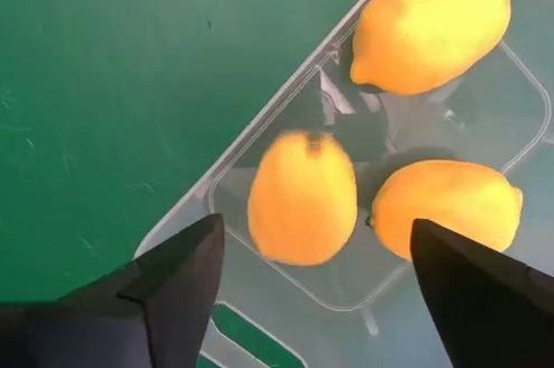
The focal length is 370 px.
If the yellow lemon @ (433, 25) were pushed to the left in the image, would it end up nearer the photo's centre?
yes
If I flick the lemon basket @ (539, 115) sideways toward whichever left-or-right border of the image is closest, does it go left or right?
right
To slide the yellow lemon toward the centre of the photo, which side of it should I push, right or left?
right
